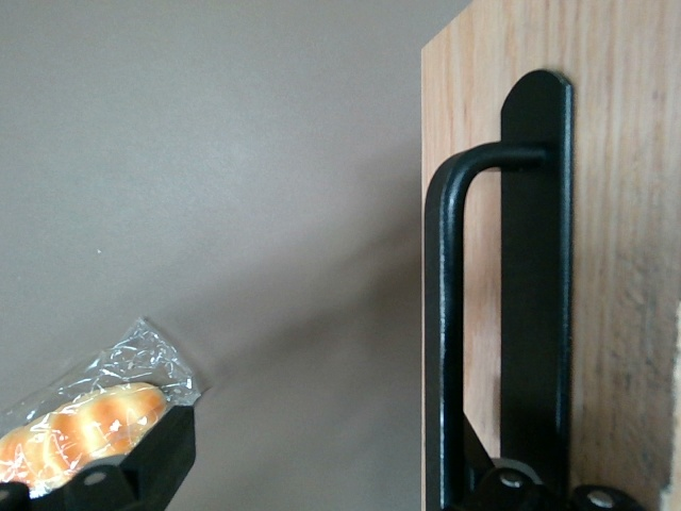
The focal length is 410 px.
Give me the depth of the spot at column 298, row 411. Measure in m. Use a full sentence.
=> The spot at column 298, row 411 sits 0.364 metres from the camera.
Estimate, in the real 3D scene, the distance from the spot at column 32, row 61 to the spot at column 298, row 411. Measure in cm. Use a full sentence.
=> The spot at column 32, row 61 and the spot at column 298, row 411 are 34.0 centimetres apart.
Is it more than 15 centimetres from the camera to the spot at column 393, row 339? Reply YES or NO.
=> YES
